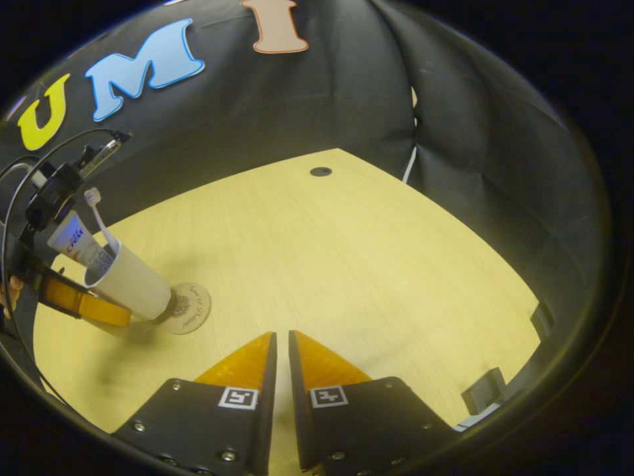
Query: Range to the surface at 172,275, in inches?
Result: The surface at 172,275 has a depth from the camera of 11.0 inches.
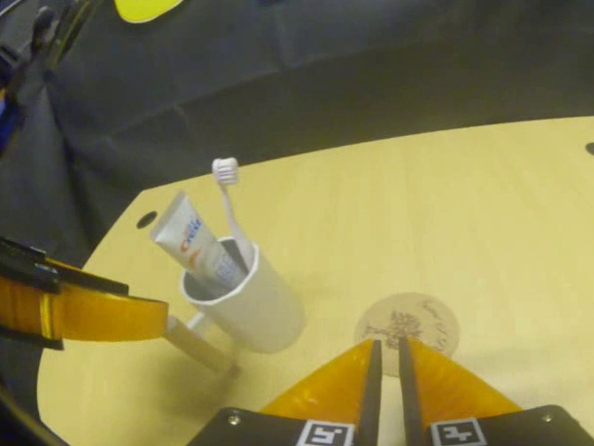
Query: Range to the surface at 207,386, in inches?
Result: The surface at 207,386 has a depth from the camera of 10.6 inches.
